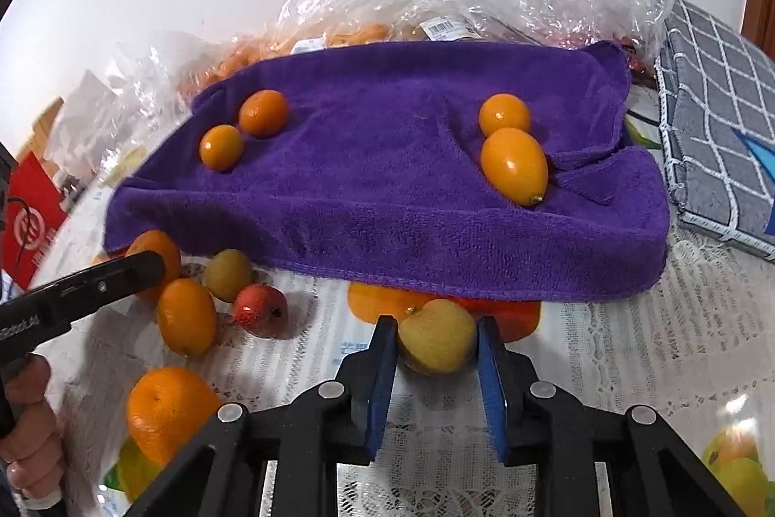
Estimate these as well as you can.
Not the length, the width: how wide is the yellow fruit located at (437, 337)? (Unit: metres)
Approximately 0.026 m
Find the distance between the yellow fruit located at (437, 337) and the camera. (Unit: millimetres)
Approximately 105 mm
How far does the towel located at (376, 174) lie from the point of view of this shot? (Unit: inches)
Approximately 7.4 in
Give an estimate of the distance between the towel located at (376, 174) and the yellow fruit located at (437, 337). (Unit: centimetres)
Approximately 11.3 cm
